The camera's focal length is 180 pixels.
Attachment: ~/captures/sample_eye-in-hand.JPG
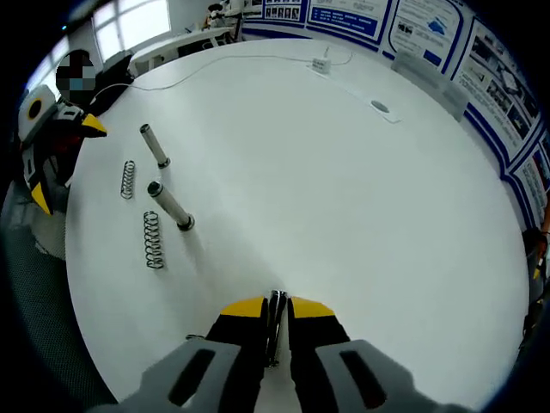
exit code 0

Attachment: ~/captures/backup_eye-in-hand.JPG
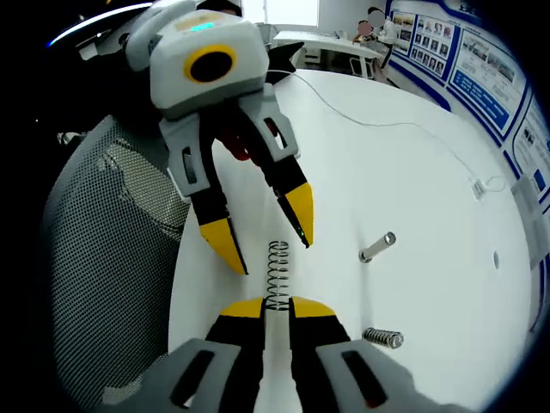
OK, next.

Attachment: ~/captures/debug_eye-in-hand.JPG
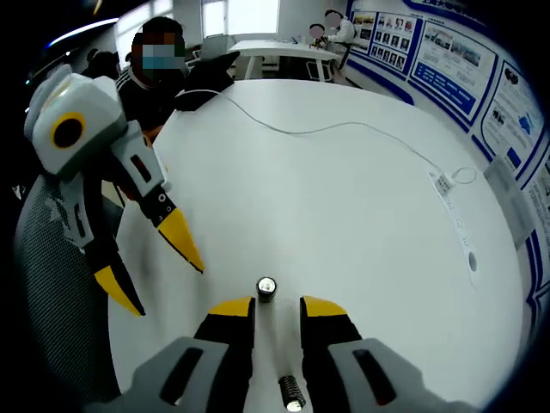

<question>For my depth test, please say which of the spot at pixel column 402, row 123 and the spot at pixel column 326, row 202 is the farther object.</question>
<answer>the spot at pixel column 402, row 123</answer>
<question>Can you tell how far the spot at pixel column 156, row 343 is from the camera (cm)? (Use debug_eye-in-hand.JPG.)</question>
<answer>12.3 centimeters</answer>
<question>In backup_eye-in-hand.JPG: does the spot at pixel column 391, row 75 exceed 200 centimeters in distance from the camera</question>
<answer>yes</answer>
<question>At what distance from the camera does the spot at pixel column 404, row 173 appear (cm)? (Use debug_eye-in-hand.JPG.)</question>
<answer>28.3 centimeters</answer>
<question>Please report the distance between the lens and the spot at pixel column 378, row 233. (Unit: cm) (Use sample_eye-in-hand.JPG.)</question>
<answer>15.5 centimeters</answer>
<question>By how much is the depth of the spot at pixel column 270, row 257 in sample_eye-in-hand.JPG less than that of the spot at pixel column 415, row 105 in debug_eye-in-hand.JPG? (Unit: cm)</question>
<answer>147.1 centimeters</answer>
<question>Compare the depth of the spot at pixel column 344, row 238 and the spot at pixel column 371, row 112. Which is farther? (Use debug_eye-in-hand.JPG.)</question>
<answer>the spot at pixel column 371, row 112</answer>
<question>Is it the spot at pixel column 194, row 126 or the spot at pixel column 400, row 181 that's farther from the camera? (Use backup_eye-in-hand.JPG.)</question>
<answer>the spot at pixel column 400, row 181</answer>
